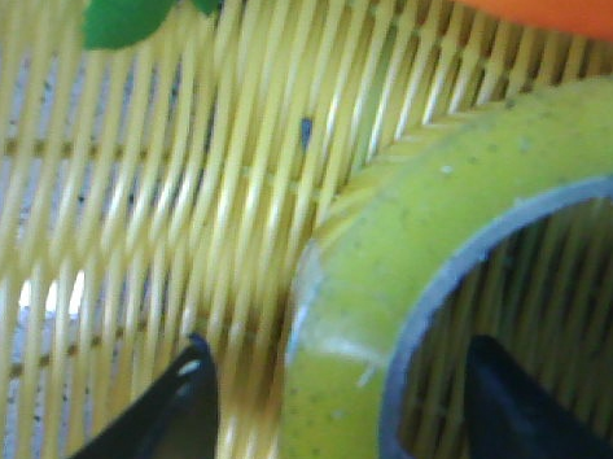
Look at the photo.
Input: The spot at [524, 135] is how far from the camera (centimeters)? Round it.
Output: 10 centimeters
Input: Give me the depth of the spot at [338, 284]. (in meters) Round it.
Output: 0.10 meters
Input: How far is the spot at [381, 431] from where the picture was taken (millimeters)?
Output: 100 millimeters
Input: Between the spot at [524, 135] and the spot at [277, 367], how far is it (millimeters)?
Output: 83 millimeters
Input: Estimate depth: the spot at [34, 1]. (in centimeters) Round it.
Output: 10 centimeters
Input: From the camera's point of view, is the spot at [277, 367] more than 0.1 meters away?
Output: yep
